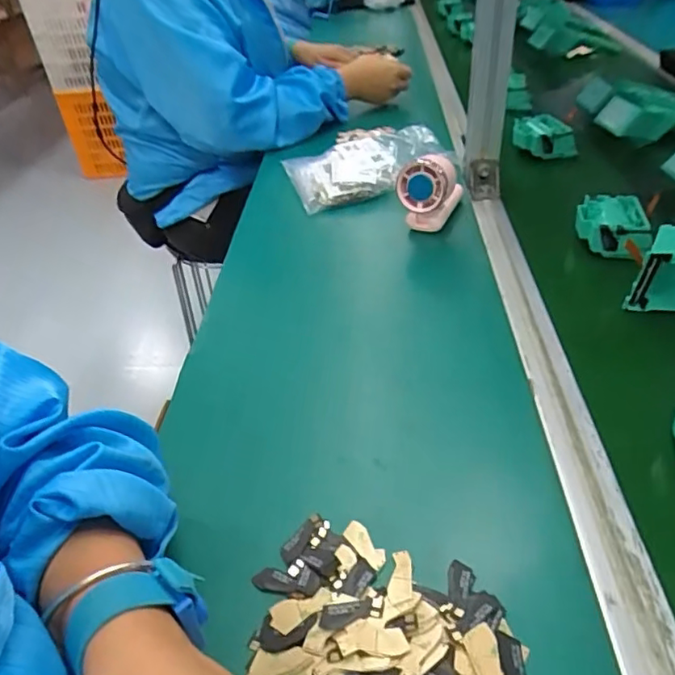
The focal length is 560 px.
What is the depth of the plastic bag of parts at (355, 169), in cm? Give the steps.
Opposite edges: (297, 195), (430, 130)
True size ≈ 20.8 cm
Apparent size = √((430 - 297)² + (195 - 130)²) = 148 px
Distance from the camera = focal length · true size / apparent size = 560 · 20.8 / 148 = 78.7 cm
